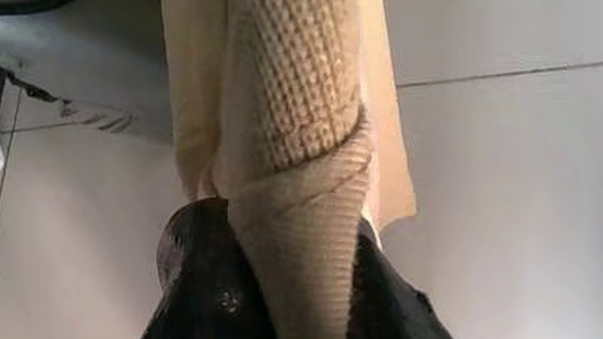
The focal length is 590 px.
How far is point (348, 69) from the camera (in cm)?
6.1
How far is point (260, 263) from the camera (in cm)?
6.4
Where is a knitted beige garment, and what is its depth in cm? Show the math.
Location: (295, 154)
Opposite edges: (230, 218), (356, 229)
Size in pixels = √((356 − 230)² + (229 − 218)²) = 126 px
True size ≈ 1.4 cm
Depth = focal length × true size ÷ size in pixels = 590 × 1.4 ÷ 126 = 6.6 cm
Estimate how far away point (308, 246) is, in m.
0.061
